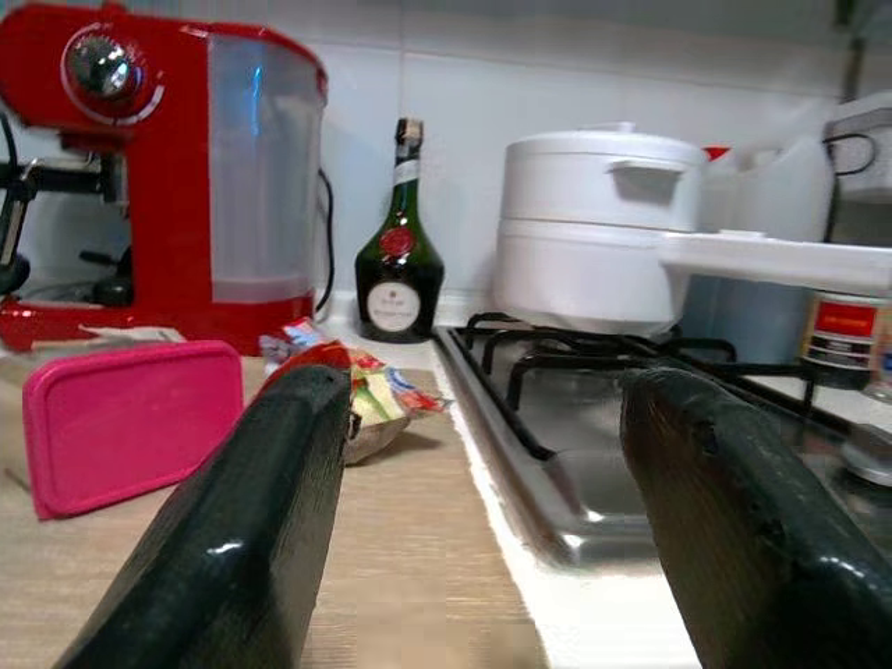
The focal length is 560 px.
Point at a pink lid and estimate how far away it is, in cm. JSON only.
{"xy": [121, 424], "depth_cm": 24.3}
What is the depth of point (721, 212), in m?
0.60
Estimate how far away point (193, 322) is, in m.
0.48
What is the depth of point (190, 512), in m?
0.06
